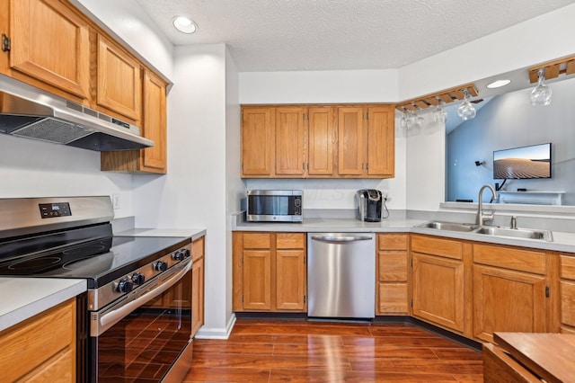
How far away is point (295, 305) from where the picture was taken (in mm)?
2600

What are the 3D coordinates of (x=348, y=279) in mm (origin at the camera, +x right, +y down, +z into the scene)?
(567, 820, 2564)

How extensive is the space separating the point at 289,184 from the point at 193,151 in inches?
48.8

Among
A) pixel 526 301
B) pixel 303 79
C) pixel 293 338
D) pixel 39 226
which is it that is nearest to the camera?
pixel 39 226

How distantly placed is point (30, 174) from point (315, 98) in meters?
2.40

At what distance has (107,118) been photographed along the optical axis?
150cm

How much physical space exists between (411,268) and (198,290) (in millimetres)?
1907

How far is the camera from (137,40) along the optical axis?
185 cm

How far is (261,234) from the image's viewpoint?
102 inches

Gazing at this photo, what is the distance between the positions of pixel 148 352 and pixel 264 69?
2.65 meters

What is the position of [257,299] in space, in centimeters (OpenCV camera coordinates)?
(-29, 103, 261)

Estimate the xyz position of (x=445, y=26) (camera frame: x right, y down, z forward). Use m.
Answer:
(1.24, -1.30, 2.16)

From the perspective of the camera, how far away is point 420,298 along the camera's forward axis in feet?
8.16

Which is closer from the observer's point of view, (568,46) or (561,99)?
(568,46)

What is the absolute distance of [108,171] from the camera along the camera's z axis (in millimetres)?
2039

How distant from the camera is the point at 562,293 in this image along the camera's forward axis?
1728 millimetres

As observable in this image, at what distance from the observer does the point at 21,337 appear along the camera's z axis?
2.52ft

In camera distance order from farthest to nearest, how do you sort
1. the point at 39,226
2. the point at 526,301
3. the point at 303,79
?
1. the point at 303,79
2. the point at 526,301
3. the point at 39,226

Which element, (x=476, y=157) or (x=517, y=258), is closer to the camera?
(x=517, y=258)

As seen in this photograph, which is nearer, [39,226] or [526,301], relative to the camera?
[39,226]

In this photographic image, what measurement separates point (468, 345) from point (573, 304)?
0.80m

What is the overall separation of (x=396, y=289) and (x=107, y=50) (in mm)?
2902

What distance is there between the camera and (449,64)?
2.50m
